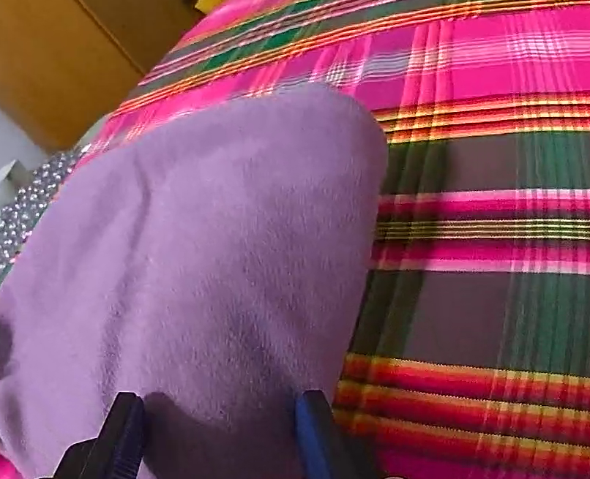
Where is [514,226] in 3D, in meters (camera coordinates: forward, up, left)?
(0.160, 0.007, -0.085)

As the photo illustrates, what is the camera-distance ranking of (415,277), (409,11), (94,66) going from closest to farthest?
(415,277)
(409,11)
(94,66)

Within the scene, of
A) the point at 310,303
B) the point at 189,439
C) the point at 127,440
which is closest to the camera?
the point at 127,440

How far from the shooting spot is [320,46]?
0.340 m

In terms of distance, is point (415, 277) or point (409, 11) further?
point (409, 11)

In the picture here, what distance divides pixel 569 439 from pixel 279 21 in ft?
1.460

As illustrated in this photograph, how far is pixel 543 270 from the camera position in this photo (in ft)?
0.467

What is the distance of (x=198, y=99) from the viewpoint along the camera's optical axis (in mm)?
392

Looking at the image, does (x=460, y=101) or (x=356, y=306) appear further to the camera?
(x=460, y=101)

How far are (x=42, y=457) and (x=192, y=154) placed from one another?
0.150 metres

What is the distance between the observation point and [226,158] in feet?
0.603

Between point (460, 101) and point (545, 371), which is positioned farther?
point (460, 101)

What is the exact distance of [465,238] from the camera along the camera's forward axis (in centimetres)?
16.7

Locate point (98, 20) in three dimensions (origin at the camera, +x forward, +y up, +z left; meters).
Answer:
(1.075, 0.632, 0.521)

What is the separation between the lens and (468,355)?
0.137m

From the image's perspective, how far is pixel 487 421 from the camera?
120 mm

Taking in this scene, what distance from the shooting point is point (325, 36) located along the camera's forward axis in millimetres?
350

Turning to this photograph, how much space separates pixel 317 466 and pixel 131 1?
4.646 feet

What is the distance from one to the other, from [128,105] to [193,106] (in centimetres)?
16.0

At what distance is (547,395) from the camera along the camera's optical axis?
0.379ft

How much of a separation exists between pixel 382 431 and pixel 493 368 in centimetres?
4.1

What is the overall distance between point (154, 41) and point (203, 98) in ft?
3.428

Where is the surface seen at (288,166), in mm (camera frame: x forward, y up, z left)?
(167, 27, 2)
